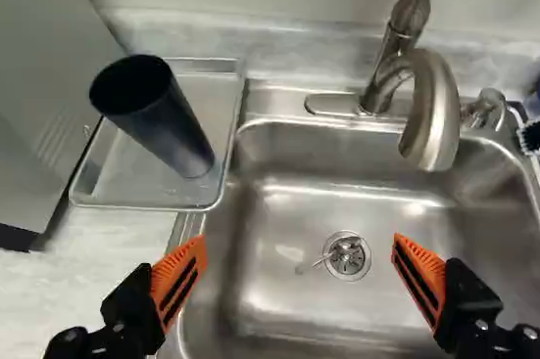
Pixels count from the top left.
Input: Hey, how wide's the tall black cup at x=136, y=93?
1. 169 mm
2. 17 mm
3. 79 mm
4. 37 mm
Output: 3.
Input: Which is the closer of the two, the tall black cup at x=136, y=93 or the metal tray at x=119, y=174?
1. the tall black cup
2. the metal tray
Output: 1.
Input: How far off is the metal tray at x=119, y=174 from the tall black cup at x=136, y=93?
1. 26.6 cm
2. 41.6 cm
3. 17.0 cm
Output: 3.
